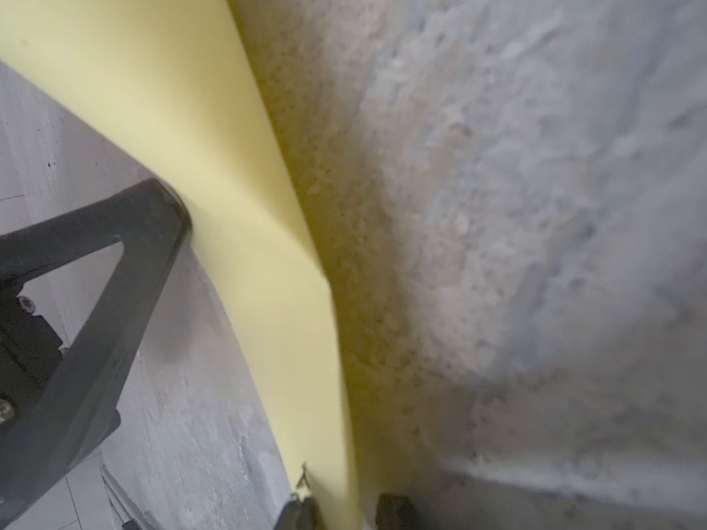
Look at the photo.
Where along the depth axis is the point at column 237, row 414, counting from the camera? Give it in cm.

Roughly 16.2 centimeters.

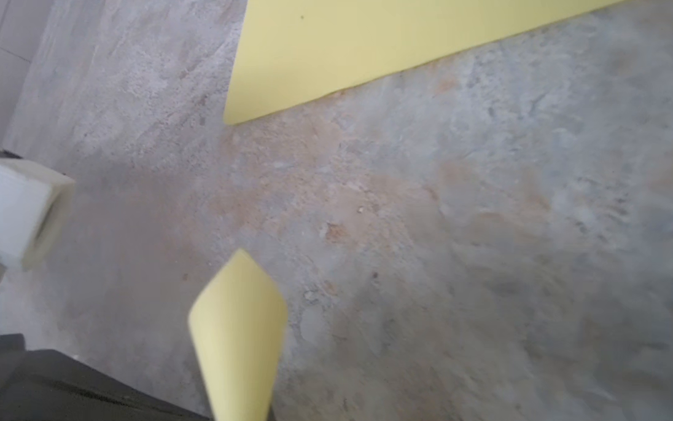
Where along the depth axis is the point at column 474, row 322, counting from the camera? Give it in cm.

Roughly 12.8 centimeters.

